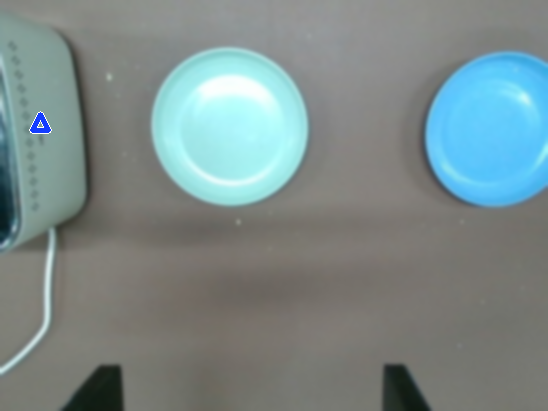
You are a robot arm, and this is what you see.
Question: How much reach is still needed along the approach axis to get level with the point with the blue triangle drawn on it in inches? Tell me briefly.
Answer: 12.3 inches along the approach axis.

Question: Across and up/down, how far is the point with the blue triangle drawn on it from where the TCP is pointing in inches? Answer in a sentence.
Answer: That's 9.7 inches to the left and 4.9 inches up.

